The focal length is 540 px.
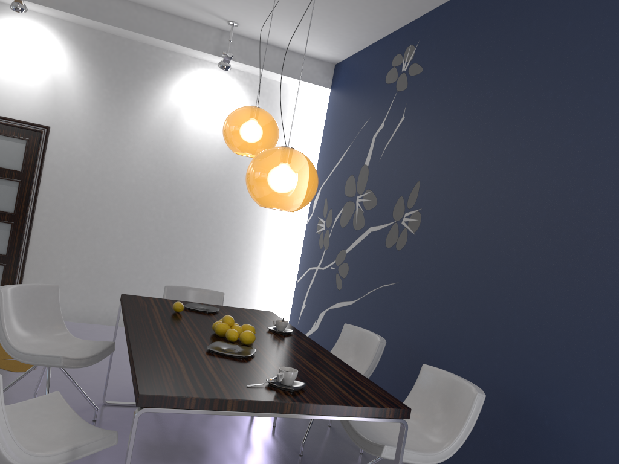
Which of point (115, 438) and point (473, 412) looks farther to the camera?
point (473, 412)

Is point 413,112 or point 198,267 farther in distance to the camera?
point 198,267

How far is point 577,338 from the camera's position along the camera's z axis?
106 inches

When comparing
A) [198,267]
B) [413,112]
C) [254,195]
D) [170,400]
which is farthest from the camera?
[198,267]

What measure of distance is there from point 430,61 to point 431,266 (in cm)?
176

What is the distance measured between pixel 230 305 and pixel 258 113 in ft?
12.2

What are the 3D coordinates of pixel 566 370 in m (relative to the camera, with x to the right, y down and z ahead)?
(1.31, 0.71, 2.74)

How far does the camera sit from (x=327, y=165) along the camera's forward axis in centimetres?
621

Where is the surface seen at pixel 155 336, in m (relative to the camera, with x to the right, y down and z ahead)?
(-0.78, 0.53, 2.73)

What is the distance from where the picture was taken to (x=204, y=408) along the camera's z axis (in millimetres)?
1959

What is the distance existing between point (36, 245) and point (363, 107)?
12.4 ft

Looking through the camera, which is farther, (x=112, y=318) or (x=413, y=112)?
(x=112, y=318)

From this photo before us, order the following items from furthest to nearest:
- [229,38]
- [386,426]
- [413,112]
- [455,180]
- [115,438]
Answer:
[229,38] → [413,112] → [455,180] → [386,426] → [115,438]

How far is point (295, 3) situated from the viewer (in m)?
4.95

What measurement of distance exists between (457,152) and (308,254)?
2.74 metres

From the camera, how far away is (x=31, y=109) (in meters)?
5.65

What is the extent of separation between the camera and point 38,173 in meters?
5.70

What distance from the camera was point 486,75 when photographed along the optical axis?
12.3 ft

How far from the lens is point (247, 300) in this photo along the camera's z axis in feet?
21.7

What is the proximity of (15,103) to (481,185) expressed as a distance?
15.7 ft

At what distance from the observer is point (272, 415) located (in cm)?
205

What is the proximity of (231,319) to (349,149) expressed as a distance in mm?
3136

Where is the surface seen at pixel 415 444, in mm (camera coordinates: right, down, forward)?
(548, 1097, 2768)
